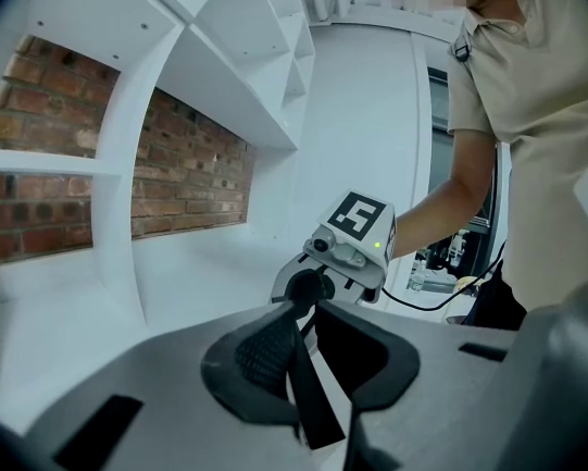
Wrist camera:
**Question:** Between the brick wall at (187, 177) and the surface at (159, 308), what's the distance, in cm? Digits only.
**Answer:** 49.7

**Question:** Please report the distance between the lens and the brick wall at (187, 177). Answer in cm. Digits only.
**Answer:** 56.4

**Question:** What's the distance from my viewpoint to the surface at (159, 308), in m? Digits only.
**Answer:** 0.268

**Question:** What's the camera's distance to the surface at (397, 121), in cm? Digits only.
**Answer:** 85.6

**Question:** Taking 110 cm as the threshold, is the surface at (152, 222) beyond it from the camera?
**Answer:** No.

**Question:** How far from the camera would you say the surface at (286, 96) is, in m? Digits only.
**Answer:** 0.704

